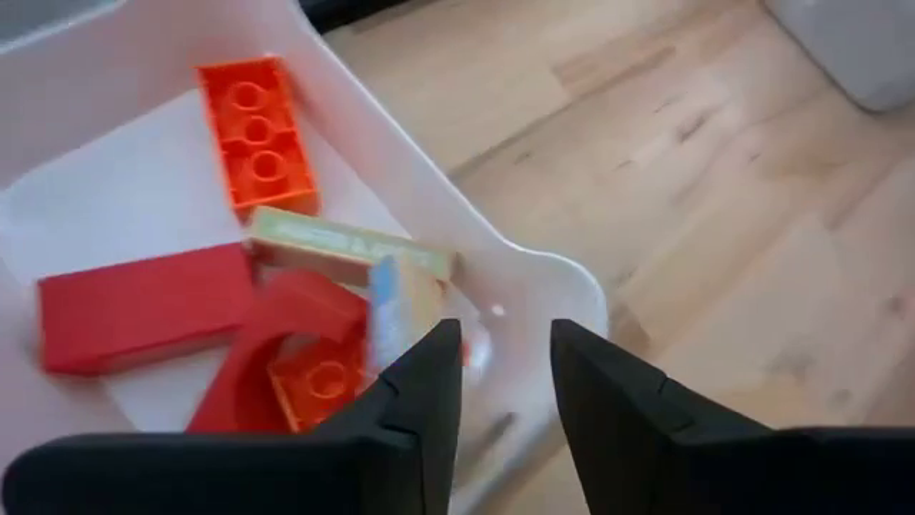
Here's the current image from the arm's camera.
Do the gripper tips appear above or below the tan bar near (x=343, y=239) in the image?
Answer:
below
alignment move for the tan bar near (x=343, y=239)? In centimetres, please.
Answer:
left by 5.4 cm and up by 0.4 cm
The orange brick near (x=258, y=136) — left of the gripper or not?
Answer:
yep
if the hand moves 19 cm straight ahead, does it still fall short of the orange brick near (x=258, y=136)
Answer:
nope
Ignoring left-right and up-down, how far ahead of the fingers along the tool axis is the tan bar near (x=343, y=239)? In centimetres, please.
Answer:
6.8 cm
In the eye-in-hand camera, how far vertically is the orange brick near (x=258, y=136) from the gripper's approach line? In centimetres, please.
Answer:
up by 3.9 cm
